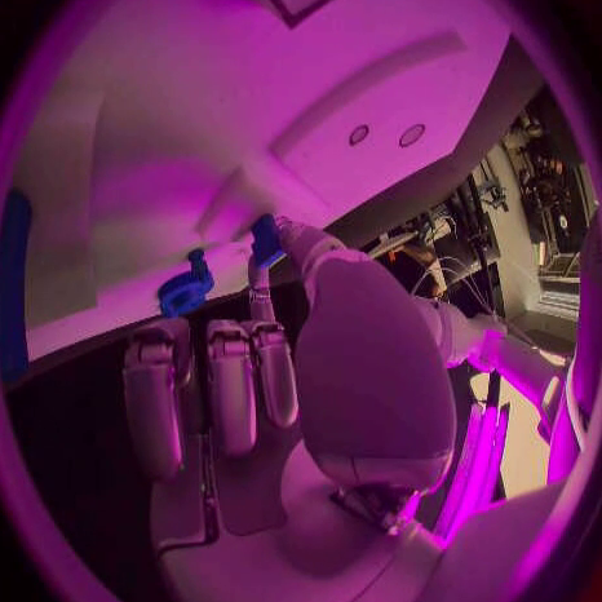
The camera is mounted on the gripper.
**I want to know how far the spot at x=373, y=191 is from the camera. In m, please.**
About 0.174 m.

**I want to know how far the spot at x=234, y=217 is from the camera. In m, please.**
About 0.104 m.

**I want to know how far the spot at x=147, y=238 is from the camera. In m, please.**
About 0.076 m.

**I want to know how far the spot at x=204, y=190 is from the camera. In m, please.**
About 0.077 m.

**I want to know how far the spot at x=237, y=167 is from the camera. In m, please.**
About 0.075 m.

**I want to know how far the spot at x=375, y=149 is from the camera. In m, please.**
About 0.094 m.

